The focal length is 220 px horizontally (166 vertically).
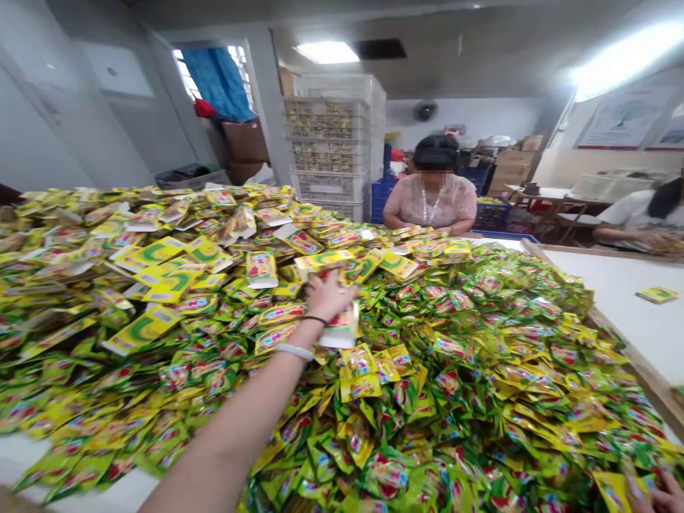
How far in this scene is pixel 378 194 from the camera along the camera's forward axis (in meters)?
2.025

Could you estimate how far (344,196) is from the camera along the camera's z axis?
2.001m

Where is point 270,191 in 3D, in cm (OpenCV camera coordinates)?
(-20.9, -26.7, 72.8)

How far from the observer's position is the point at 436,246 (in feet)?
1.643

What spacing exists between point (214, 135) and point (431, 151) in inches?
111.44

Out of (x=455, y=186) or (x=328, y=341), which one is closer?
(x=328, y=341)

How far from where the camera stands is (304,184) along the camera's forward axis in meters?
2.006

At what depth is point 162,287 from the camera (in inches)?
21.27

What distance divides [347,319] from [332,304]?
51 millimetres

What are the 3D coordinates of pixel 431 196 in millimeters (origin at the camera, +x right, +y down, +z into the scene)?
(455, -405, 1066)

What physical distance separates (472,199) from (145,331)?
4.191ft

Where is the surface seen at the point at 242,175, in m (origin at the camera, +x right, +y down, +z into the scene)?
(-1.133, -1.268, 2.856)

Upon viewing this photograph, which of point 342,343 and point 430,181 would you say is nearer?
point 342,343

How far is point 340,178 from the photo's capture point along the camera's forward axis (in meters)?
1.895

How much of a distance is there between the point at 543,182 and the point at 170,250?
17.971 feet

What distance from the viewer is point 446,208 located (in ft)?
3.479

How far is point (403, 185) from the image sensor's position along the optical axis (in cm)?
113.8

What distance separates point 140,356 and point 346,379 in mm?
407

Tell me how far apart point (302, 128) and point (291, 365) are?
1960 millimetres

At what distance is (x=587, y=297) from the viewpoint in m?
0.512
